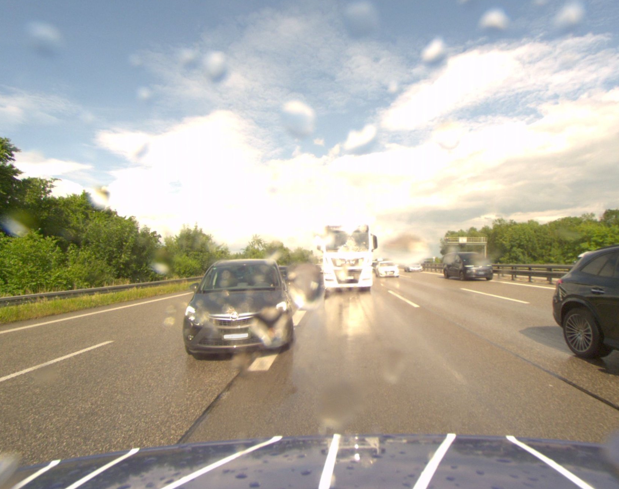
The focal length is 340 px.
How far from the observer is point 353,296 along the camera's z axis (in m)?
15.8

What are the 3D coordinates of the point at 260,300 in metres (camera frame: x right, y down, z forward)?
(-0.81, 0.98, 5.89)

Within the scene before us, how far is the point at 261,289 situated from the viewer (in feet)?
24.6

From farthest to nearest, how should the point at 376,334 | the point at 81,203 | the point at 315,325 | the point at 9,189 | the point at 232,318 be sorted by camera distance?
the point at 81,203
the point at 9,189
the point at 315,325
the point at 376,334
the point at 232,318

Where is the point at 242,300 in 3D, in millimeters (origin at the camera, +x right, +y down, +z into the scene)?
(-1103, 980, 5866)

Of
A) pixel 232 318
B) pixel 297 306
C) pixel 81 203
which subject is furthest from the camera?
pixel 81 203

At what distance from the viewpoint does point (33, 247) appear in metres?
15.9

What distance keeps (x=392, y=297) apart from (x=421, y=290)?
10.5ft

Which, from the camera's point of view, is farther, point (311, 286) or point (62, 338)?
point (311, 286)

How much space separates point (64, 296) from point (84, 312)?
1014mm

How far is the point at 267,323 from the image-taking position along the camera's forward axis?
526cm

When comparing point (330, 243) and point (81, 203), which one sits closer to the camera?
point (330, 243)

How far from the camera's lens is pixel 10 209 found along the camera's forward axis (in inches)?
769

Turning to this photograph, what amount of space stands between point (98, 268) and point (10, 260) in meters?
5.82

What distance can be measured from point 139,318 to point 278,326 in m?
7.85

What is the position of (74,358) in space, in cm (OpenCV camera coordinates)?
(-436, 217, 666)

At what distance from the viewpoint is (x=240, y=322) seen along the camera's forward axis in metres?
5.18

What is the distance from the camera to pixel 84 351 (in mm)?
7125

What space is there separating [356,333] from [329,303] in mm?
8830

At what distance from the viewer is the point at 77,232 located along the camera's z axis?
2547 centimetres

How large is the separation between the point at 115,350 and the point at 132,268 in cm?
1764

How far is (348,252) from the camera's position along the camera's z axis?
16652mm

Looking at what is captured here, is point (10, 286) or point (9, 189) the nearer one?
point (10, 286)
